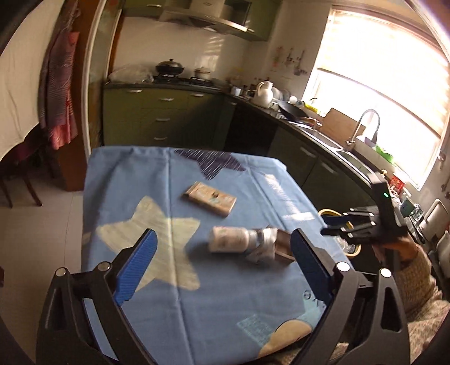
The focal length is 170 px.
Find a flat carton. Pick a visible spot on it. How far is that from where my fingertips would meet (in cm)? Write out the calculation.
Where the fingertips would meet: pixel (222, 229), depth ~ 13.1 cm
Flat carton: pixel (209, 198), depth ~ 40.3 cm
Forward = object depth - fingertip depth = 40.3 - 13.1 = 27.2 cm
Right of the fingertips ~ -3.1 cm
Down from the fingertips ~ -0.2 cm
Distance = sqrt(forward**2 + right**2 + down**2) = sqrt(27.2**2 + (-3.1)**2 + (-0.2)**2) = 27.4 cm
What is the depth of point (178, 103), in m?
1.583
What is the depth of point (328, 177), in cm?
87.0
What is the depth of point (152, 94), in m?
1.399
